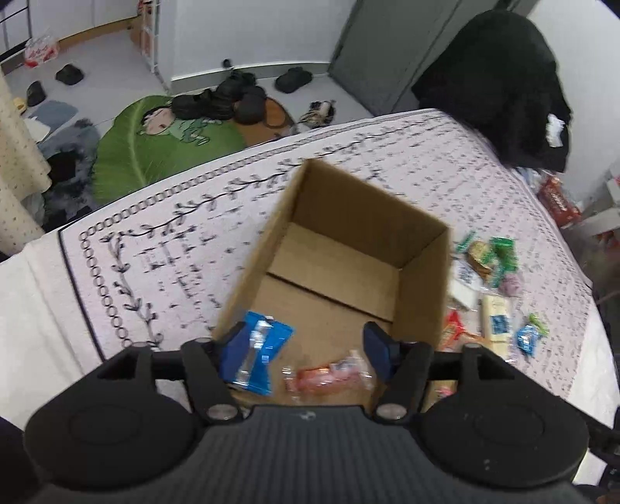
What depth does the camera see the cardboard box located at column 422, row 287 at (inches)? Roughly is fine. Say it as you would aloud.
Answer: ten inches
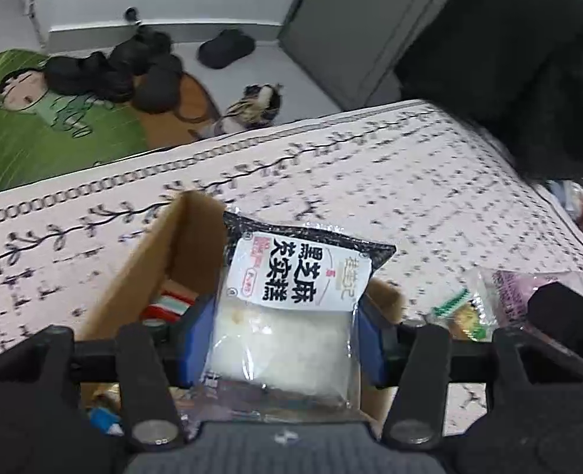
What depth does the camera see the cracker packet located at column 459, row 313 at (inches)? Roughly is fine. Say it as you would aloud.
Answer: fifteen inches
